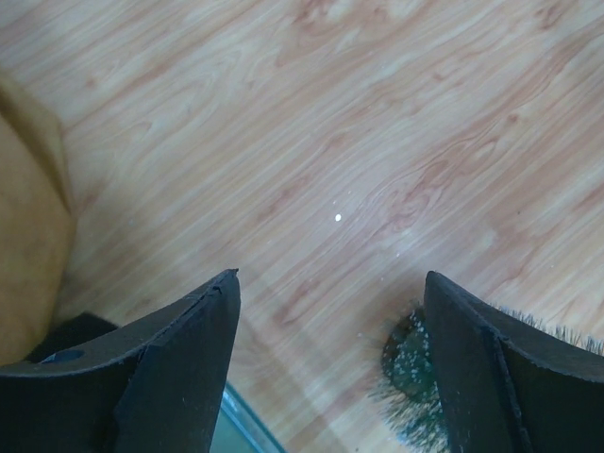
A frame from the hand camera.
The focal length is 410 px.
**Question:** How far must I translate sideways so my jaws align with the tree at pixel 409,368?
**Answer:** Right by 68 mm.

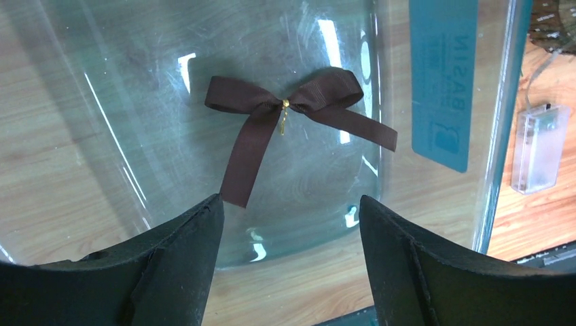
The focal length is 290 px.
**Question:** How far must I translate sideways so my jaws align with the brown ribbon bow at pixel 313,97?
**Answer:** Right by 14 mm.

